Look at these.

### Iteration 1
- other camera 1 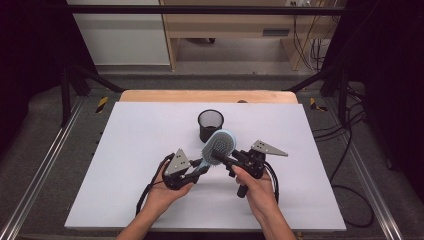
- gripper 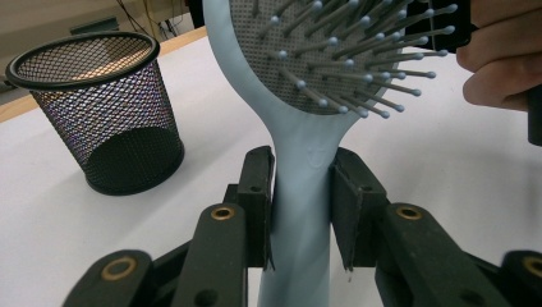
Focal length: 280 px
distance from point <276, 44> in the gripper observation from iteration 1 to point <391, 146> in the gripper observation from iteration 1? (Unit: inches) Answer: Around 8.3 inches
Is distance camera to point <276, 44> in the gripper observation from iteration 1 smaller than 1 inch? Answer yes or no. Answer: No

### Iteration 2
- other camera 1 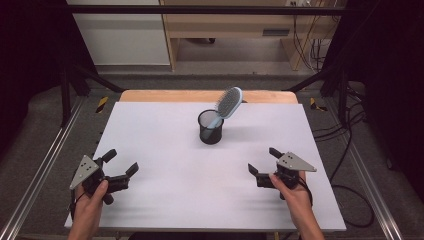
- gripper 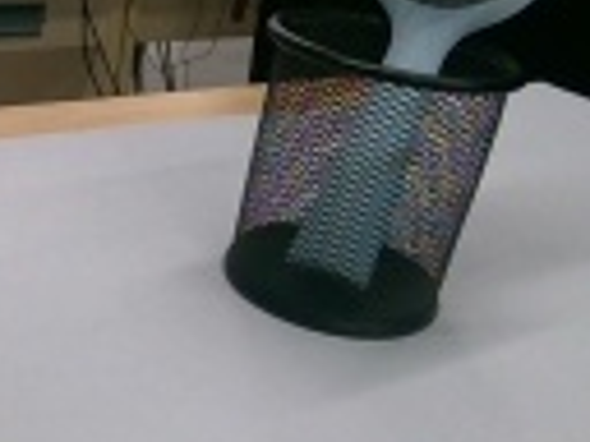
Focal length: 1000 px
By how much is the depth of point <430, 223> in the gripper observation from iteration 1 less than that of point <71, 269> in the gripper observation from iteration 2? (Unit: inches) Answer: 12.1 inches
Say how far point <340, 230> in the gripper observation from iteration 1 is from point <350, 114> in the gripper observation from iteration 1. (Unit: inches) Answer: Around 1.4 inches
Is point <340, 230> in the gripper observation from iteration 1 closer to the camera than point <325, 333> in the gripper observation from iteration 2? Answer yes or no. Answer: Yes
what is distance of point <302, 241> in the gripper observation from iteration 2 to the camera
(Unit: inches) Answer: Around 14.5 inches
